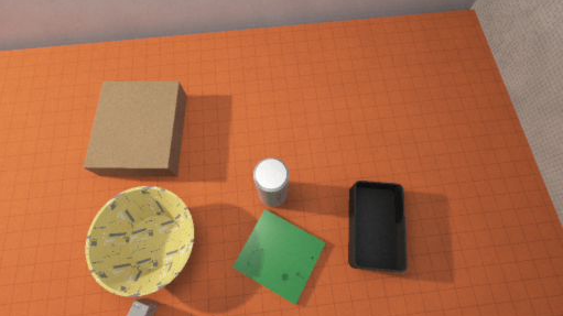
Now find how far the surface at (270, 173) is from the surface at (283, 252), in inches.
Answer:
6.5
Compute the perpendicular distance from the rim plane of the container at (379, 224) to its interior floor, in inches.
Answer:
1.6
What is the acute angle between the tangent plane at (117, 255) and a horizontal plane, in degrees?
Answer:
61
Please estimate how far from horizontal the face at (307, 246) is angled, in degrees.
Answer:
0
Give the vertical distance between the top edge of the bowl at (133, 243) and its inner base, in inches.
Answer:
2.5
